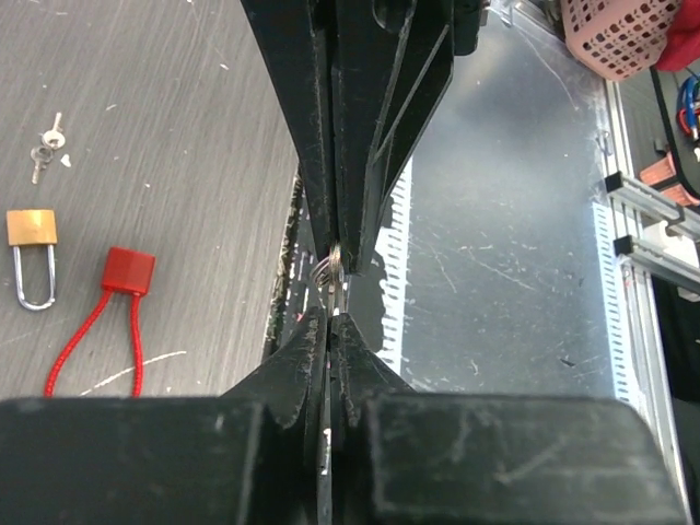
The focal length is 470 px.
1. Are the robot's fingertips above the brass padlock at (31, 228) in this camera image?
No
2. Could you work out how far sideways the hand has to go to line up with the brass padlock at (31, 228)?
Left: 211 millimeters
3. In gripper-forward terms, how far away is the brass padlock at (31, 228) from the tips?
152 millimeters
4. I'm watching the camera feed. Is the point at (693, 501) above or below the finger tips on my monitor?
Below
